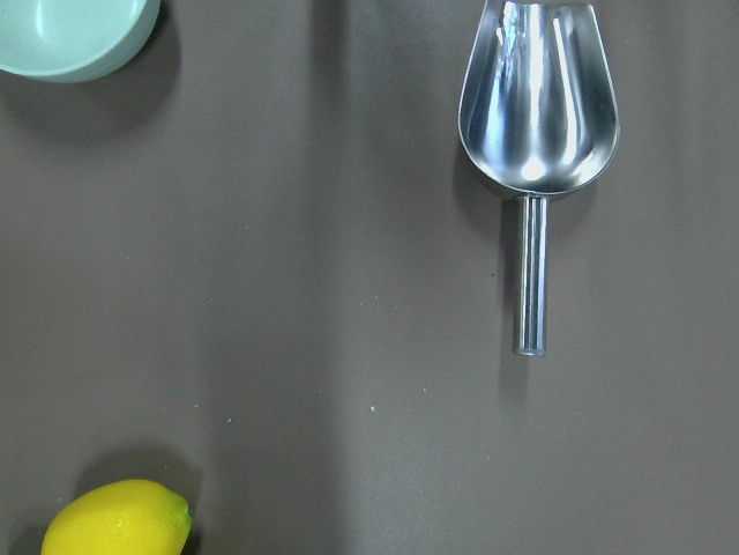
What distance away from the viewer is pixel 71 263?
369mm

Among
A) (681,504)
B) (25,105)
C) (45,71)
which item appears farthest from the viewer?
(25,105)

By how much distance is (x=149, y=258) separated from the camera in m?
0.368

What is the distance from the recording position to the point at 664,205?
0.359 metres

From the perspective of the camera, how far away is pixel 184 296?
1.201 ft

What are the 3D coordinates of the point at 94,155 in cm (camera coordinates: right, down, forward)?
(-19.3, -8.4, 37.1)

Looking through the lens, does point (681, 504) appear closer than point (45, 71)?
No

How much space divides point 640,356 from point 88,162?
39.9 cm

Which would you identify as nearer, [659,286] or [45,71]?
[45,71]

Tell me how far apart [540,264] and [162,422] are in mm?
269

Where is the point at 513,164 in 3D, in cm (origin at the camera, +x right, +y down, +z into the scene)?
(9.1, -7.1, 34.0)

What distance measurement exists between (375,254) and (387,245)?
0.40 inches

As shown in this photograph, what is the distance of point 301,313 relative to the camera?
0.363 metres

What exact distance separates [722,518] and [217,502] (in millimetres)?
336

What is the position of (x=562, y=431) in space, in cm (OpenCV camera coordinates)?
(12.8, 10.4, 35.5)

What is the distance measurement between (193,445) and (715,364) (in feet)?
1.161

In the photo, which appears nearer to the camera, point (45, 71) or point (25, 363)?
point (45, 71)

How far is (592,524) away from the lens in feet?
1.156

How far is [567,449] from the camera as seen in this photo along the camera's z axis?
35.5 centimetres

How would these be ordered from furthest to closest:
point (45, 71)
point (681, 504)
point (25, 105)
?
1. point (25, 105)
2. point (681, 504)
3. point (45, 71)

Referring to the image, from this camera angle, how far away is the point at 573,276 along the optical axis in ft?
1.177

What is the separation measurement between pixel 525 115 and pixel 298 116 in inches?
5.97

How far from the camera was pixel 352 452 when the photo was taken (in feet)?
1.177
